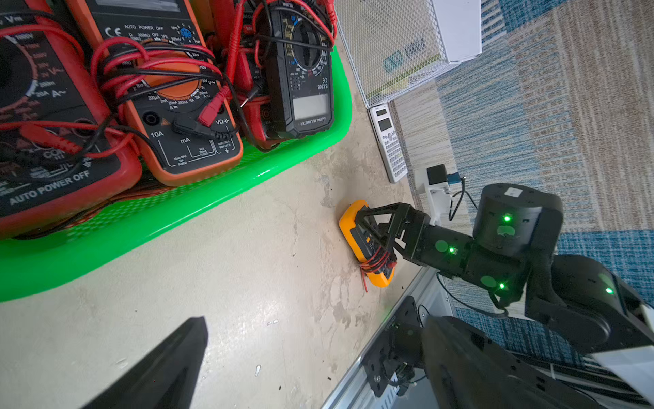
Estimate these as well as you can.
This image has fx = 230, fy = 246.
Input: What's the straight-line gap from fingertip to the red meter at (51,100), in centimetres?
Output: 19.3 cm
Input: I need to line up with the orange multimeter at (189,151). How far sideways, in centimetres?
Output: 9.9 cm to the left
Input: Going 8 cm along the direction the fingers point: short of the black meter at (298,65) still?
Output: Yes
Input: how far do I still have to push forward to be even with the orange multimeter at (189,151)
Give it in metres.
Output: 0.114 m
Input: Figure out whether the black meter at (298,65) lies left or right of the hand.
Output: Left
